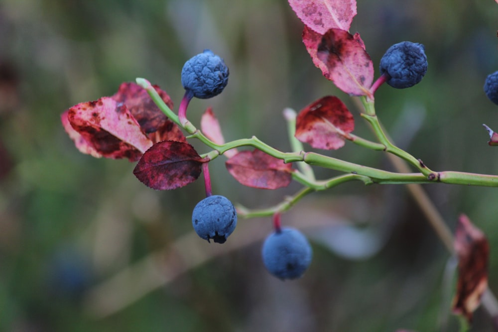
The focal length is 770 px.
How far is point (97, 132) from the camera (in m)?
0.101
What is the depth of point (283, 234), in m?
0.123
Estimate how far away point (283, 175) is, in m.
0.106
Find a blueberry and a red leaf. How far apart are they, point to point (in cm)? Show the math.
Blueberry: pixel (287, 253), depth ≈ 12.1 cm
Red leaf: pixel (470, 267), depth ≈ 11.7 cm
Offset across the image ≈ 2.8 cm
Depth offset = 12.1 − 11.7 = 0.4 cm
Total distance = √(offset across the image² + depth offset²) = √(2.8² + 0.4²) = 2.8 cm
